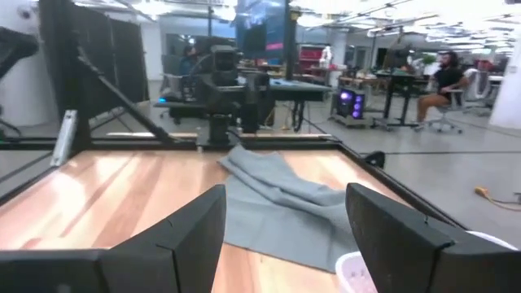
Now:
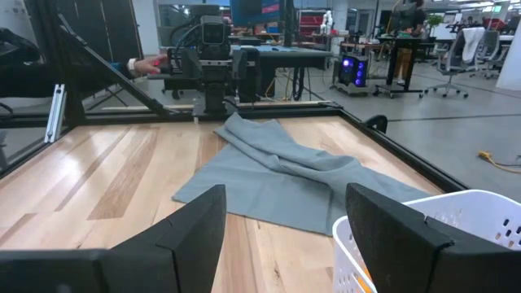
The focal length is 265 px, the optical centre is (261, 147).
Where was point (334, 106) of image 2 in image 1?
[334, 140]
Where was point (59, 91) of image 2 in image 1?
[68, 117]
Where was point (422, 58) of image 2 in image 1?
[417, 93]
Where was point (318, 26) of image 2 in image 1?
[317, 60]
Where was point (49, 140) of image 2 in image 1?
[55, 164]
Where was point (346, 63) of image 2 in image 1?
[344, 95]
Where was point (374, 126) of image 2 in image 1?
[373, 162]
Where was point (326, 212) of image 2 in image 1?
[326, 248]
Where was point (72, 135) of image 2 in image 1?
[77, 159]
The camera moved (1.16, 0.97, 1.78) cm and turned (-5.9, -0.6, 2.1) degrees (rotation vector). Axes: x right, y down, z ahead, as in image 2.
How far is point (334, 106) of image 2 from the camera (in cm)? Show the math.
Same point in image 1: (334, 140)
Lens distortion: small
Corrected for the turn = (334, 140) rotated by (5.9, 0.6, -2.1) degrees = (337, 110)
Shift in y = 110 - 106 = 4 px, too small to triangulate
Depth ≈ 81.9 cm
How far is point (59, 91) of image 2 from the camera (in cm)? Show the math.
Same point in image 1: (68, 117)
Lens distortion: small
Corrected for the turn = (68, 117) rotated by (5.9, 0.6, -2.1) degrees = (68, 96)
Shift in x = 68 - 59 = 9 px, too small to triangulate
Depth ≈ 63.1 cm
